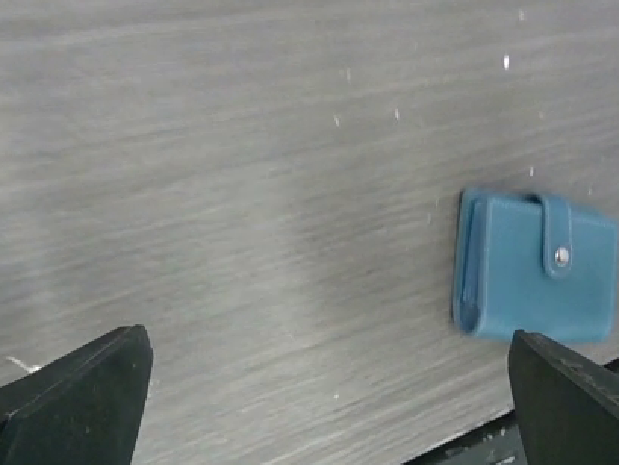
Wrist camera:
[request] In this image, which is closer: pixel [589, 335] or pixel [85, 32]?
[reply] Pixel [85, 32].
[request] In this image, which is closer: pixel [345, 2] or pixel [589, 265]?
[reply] Pixel [345, 2].
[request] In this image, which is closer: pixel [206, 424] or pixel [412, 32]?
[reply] Pixel [206, 424].
